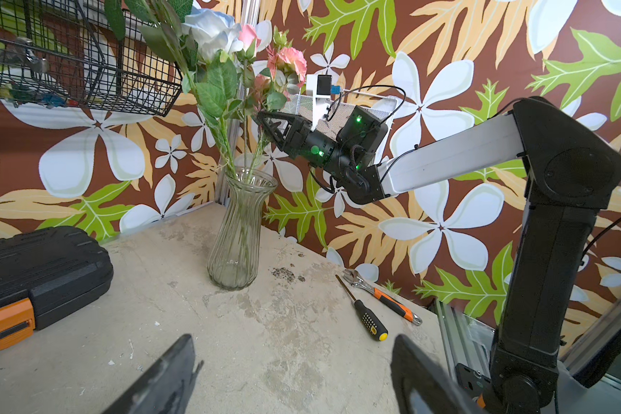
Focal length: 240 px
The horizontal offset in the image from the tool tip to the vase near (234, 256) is 4.4 inches left.
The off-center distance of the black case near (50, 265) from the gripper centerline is 13.2 inches left.
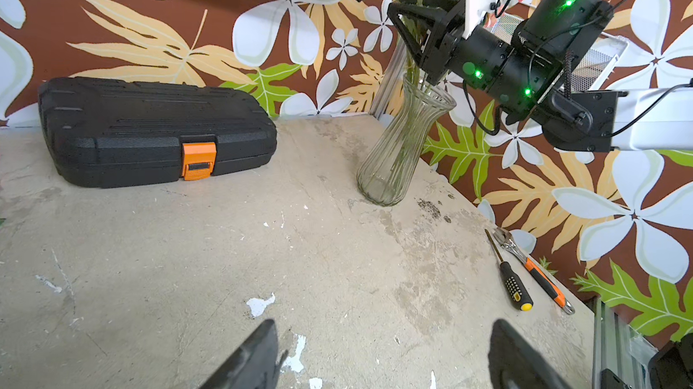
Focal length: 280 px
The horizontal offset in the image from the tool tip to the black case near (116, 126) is 11.8 inches left.
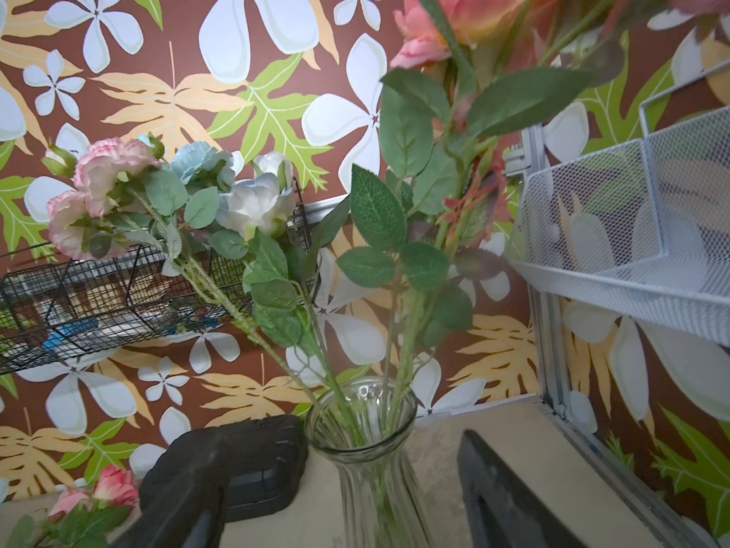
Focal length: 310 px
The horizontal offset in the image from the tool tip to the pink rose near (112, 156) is 8.1 inches left.
